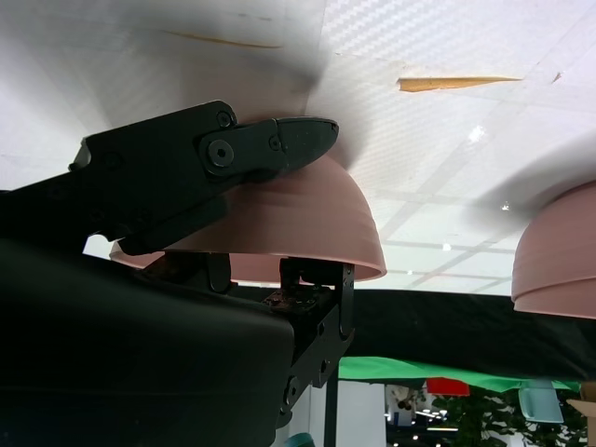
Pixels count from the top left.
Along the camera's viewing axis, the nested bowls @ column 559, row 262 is 0.192 meters out.
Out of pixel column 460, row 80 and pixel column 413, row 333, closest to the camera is pixel column 460, row 80.
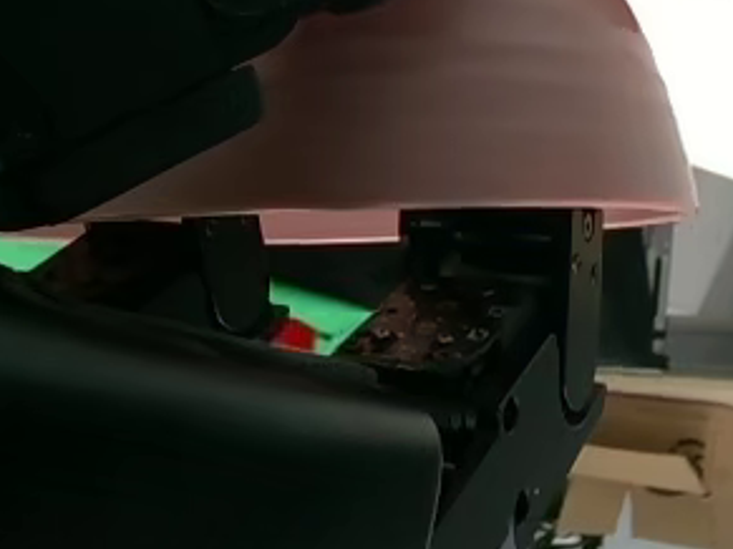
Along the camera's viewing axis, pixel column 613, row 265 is 1.036 meters out.
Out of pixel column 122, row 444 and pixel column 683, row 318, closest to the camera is pixel column 122, row 444.
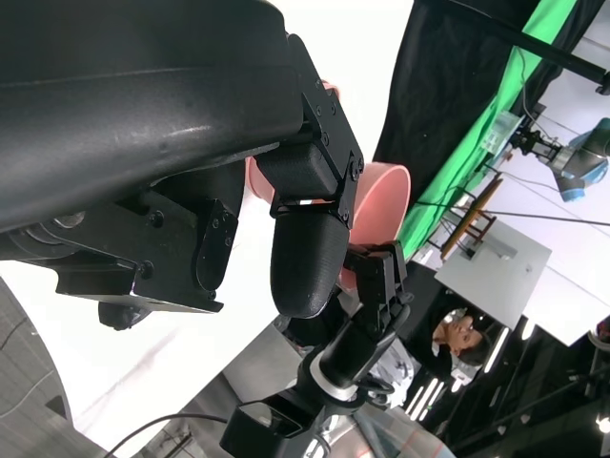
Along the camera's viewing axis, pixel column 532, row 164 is 1.913 meters out.
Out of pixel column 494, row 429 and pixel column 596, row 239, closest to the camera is pixel column 596, row 239.
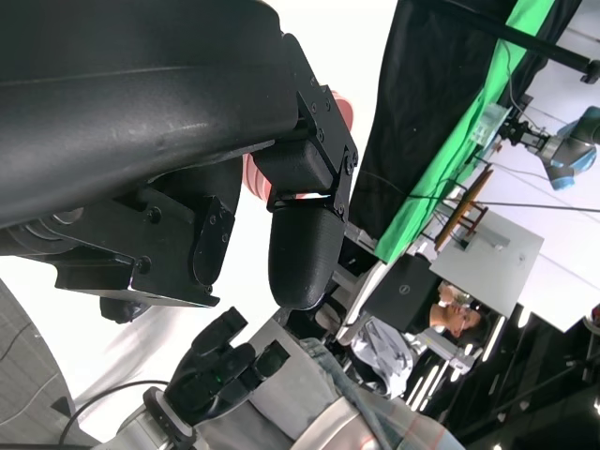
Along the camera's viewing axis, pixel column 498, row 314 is 1.529 meters out.
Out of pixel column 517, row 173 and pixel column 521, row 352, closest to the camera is pixel column 517, row 173.
